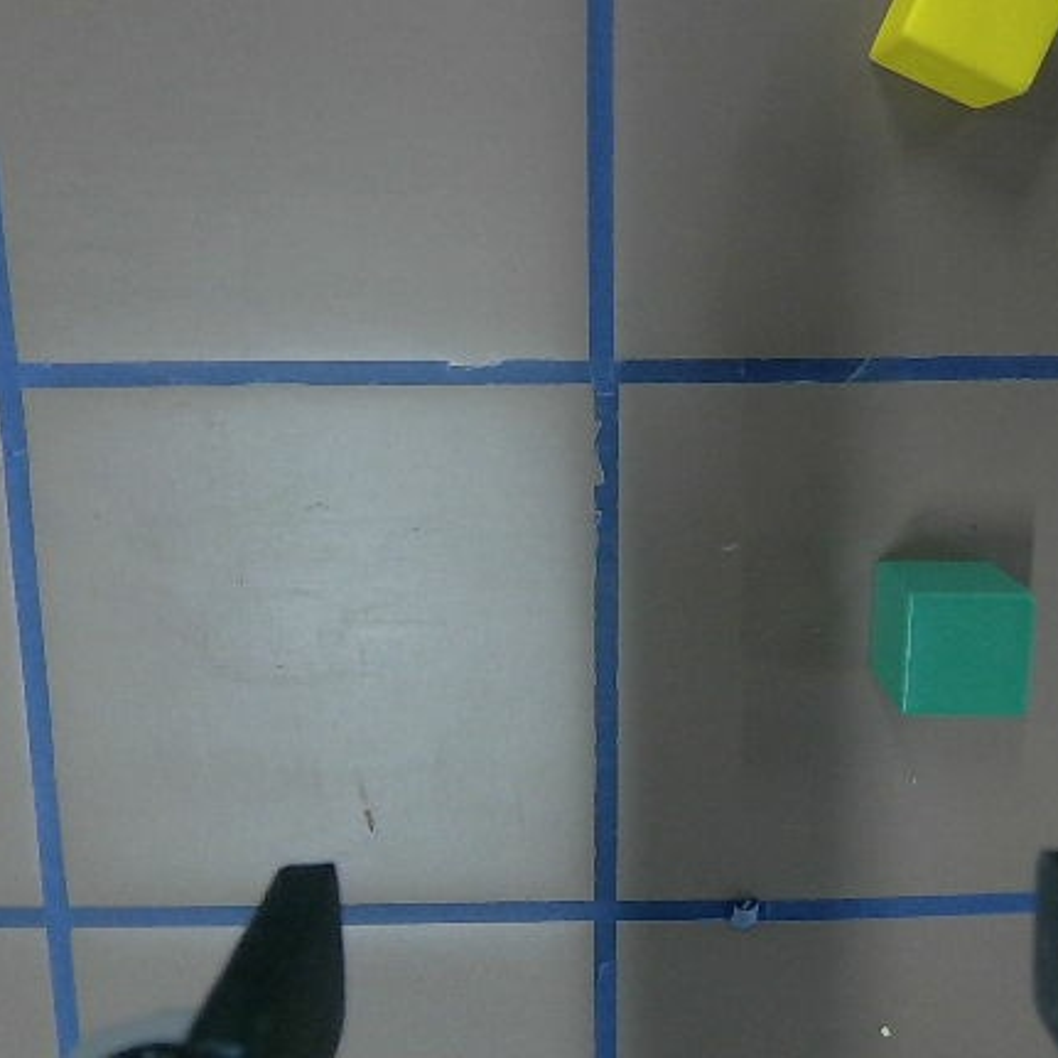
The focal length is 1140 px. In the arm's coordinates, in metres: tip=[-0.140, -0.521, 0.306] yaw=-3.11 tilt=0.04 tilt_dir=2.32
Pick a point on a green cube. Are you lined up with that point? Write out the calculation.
Green cube: pixel (953, 622)
Where the gripper would land: (609, 508)
Gap right in the image ~ 0.128 m
Gap up in the image ~ -0.039 m
Image right, in the arm's axes = (cos(yaw), sin(yaw)) = (cos(-3.11), sin(-3.11)) = (-1.000, -0.032)
Image up, in the arm's axes = (-sin(yaw), cos(yaw)) = (0.032, -1.000)
Move = gap right * image right + gap up * image up = 0.128 * (-1.000, -0.032) + (-0.039) * (0.032, -1.000) = (-0.129, 0.035) m
New position = tip + move = (-0.140, -0.521) + (-0.129, 0.035) = (-0.269, -0.486) m
Length of the move = sqrt((-0.129)**2 + 0.035**2) = 0.134 m
Lined up (within 0.02 m)? 0.134 >= 0.02, so no
